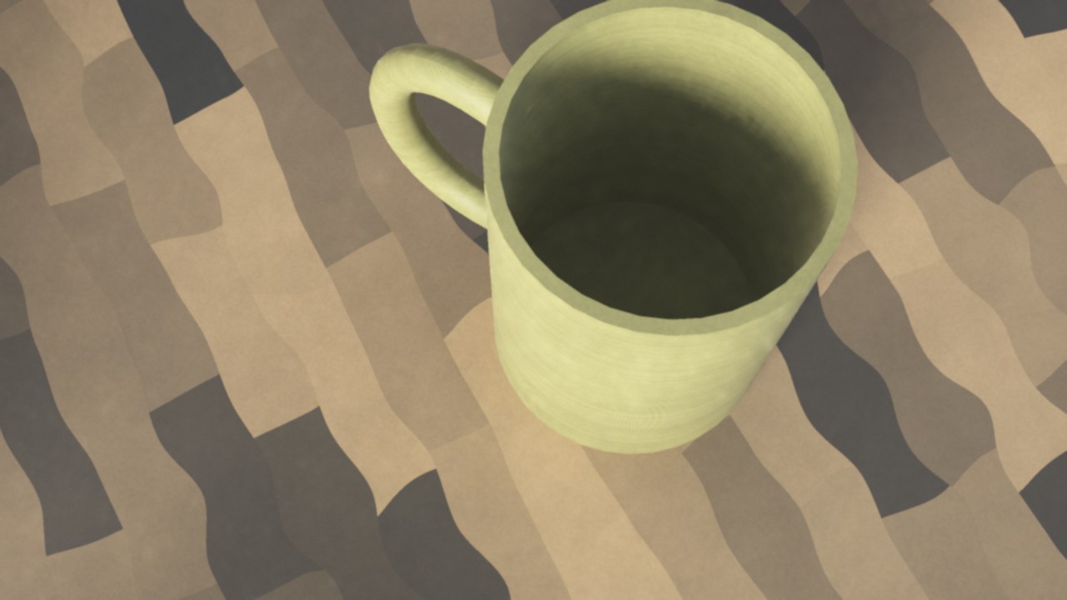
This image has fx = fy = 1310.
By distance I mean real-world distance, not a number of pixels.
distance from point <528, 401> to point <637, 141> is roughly 6.9 centimeters
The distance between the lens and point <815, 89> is 24.7 centimeters.
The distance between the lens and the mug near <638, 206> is 34.2 centimeters.
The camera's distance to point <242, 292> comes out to 33.7 centimeters.
